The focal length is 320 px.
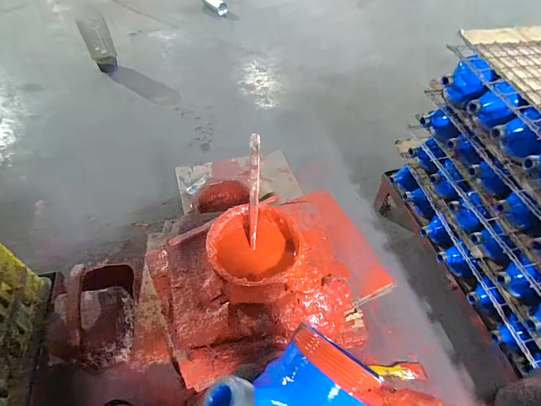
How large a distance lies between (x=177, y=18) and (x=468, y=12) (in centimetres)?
192.3

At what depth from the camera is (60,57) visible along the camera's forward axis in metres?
2.310

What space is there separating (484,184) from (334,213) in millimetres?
348

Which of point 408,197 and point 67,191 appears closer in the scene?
point 408,197

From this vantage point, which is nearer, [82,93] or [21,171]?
[21,171]

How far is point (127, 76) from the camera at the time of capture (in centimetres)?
174.4

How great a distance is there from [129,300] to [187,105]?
3.604 feet

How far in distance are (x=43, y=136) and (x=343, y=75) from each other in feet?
4.656

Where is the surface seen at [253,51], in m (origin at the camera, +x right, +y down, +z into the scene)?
(-0.093, -0.851, 1.886)

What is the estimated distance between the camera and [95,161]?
4.463ft

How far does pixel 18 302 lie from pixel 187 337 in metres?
0.460

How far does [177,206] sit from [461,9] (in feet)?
7.512

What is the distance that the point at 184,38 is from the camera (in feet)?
6.635

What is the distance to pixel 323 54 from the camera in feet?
5.814

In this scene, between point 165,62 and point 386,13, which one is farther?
point 386,13

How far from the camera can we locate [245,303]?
499mm

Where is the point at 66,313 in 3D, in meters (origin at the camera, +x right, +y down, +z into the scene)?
(-0.349, 0.191, 0.560)

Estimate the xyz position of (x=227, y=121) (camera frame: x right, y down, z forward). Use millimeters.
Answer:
(-192, -368, 1504)

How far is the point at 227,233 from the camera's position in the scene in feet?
1.750

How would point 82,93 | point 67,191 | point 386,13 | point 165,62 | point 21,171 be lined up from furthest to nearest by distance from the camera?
point 386,13
point 165,62
point 82,93
point 21,171
point 67,191

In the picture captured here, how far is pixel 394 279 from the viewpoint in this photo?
0.953m

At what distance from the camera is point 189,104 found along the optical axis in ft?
5.080

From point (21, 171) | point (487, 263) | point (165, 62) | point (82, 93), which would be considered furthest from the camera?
point (165, 62)
